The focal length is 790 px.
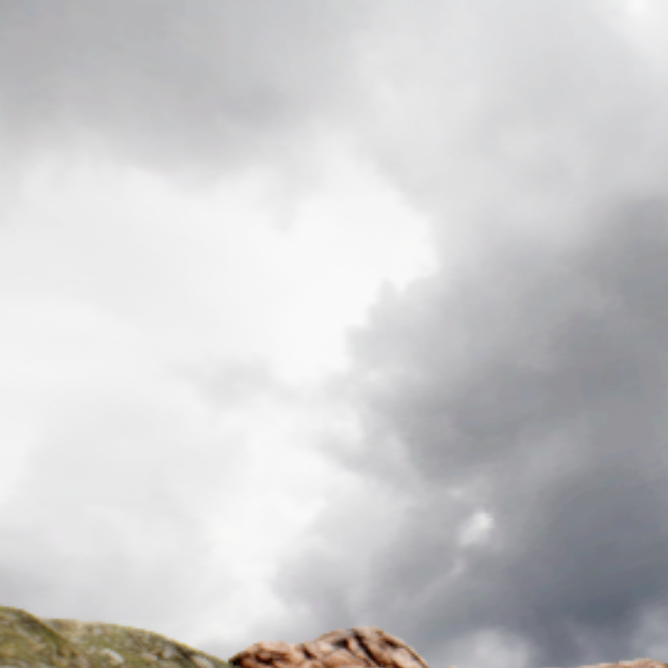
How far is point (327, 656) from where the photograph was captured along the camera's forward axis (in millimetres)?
53544

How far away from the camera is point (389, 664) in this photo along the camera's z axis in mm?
54233

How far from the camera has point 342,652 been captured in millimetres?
54511

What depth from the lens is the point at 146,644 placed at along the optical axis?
49.9 m
